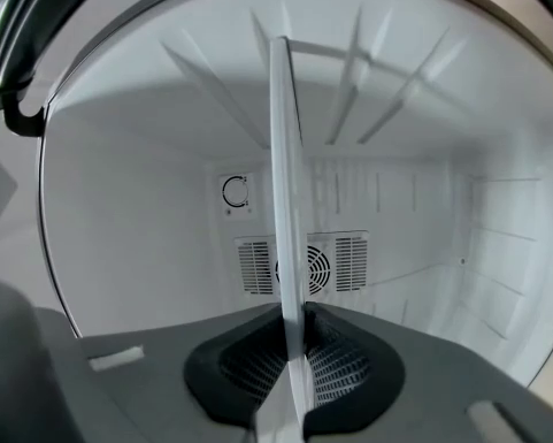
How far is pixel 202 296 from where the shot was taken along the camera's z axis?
0.799 feet

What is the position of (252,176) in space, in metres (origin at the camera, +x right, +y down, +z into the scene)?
(-0.037, -0.066, 0.256)

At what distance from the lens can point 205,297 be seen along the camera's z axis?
0.248 m

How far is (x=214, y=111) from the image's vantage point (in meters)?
0.133

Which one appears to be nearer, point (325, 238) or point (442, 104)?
point (442, 104)

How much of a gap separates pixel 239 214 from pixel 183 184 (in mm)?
92

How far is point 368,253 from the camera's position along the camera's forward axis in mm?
237

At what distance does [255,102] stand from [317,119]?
0.058 m

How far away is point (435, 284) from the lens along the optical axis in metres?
0.217

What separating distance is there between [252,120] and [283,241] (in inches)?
4.75

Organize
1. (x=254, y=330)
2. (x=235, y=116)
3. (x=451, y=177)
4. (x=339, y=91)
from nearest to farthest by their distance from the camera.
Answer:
(x=254, y=330) < (x=339, y=91) < (x=235, y=116) < (x=451, y=177)

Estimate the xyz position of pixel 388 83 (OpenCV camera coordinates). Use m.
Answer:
(0.066, -0.088, 0.078)

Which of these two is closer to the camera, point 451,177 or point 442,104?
point 442,104

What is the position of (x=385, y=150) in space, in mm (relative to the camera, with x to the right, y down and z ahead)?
(150, -102, 203)

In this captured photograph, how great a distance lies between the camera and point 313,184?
240 mm

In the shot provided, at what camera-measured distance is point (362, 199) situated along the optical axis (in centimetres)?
22.9

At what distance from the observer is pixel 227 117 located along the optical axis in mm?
144

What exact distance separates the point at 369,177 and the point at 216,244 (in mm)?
258

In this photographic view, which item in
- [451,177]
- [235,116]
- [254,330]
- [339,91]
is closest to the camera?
[254,330]

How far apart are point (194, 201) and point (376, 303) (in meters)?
0.328

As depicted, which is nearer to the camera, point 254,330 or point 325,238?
point 254,330

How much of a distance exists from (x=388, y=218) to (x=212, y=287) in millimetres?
295

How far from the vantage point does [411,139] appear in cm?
15.5
